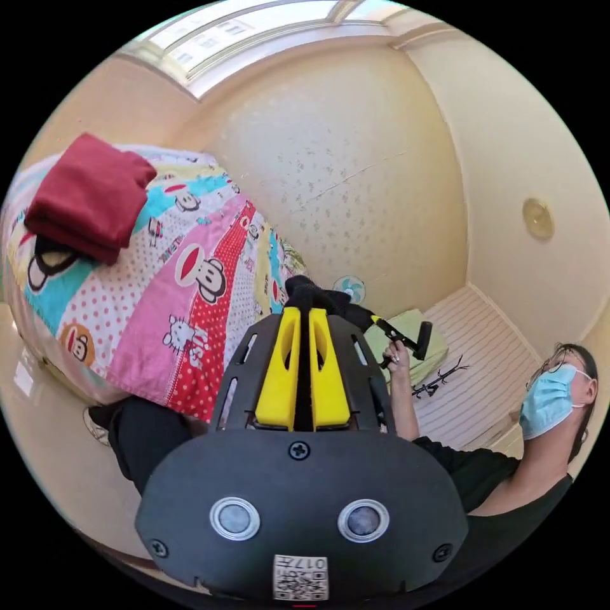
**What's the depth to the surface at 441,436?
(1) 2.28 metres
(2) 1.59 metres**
(2)

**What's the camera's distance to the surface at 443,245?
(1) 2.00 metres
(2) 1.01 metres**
(1)

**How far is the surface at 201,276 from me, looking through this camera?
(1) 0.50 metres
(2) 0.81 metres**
(1)

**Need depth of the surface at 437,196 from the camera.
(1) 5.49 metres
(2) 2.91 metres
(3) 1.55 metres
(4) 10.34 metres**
(3)

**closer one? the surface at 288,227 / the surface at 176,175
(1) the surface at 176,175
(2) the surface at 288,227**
(1)

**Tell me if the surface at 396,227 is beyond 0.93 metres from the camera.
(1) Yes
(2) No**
(1)

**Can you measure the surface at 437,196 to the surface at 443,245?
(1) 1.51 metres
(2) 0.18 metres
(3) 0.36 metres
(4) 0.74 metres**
(4)

